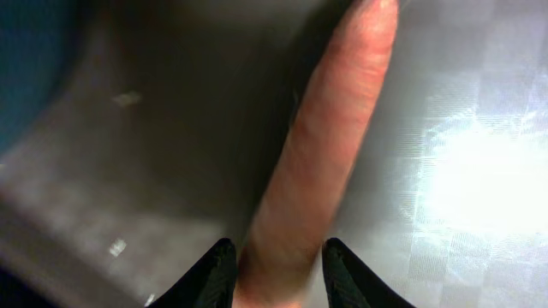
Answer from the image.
> Find the left/right offset of the carrot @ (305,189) relative to the tips of the gripper. In cm, please. No need to be exact. Return JSON. Count right as positive.
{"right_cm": 1}
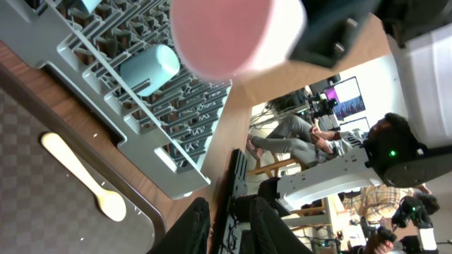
> Find the left/right offset of the spoon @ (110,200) relative to the tips of the gripper. In cm, please. No need to be exact. Return JSON. Positive means right.
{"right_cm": -17}
